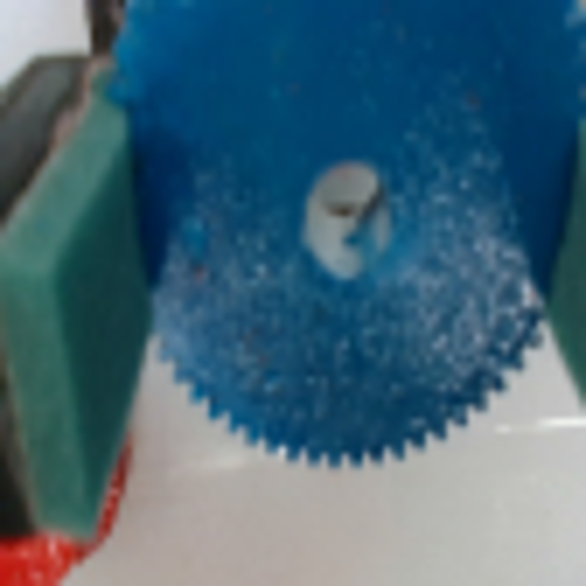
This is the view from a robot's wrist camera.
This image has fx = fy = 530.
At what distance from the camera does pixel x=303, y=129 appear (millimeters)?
101 mm
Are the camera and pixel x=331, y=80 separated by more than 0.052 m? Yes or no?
yes
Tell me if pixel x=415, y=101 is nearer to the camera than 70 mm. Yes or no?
no
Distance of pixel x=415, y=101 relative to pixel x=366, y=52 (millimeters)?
13 mm
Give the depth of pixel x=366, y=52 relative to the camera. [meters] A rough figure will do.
0.09 m
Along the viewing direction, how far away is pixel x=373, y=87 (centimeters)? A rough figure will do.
10 cm
